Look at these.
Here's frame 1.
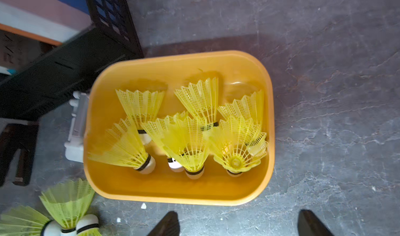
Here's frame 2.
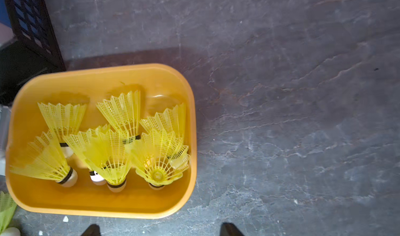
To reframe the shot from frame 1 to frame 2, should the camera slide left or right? Right.
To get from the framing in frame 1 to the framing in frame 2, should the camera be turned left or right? Right.
